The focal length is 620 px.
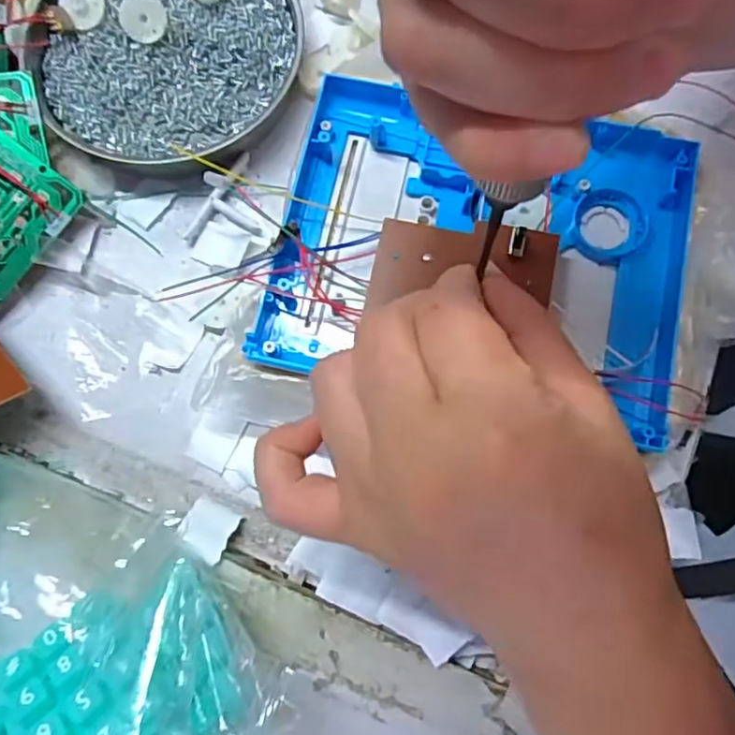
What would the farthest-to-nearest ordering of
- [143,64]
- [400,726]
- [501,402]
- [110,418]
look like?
[143,64] > [110,418] > [400,726] > [501,402]

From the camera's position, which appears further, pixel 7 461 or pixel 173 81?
pixel 173 81

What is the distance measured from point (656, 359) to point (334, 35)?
0.754 feet

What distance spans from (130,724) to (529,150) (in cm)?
22.5

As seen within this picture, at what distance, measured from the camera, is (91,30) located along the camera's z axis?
12.01 inches

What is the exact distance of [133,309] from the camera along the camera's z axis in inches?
11.41

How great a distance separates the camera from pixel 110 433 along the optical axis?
27.8 cm

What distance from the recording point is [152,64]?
30.9cm

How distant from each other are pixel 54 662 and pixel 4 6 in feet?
1.009

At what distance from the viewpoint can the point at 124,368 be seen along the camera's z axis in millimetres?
283

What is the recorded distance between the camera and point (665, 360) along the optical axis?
9.60 inches

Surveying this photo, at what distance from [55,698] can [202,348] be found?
5.67 inches

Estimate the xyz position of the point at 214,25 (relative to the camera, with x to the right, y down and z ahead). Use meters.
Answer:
(-0.079, -0.177, 0.307)

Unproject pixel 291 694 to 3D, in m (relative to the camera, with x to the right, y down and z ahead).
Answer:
(-0.029, 0.125, 0.244)

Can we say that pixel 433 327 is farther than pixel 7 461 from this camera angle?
No

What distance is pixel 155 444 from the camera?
27.8 cm

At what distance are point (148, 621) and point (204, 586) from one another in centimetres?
2.4

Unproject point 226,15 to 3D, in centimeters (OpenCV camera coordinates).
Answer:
(-7.3, -18.2, 30.6)

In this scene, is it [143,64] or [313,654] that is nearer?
[313,654]

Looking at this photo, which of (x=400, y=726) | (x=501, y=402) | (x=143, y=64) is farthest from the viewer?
(x=143, y=64)

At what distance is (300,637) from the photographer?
249 mm

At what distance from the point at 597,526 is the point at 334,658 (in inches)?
5.37

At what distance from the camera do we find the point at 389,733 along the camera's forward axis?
0.243 meters
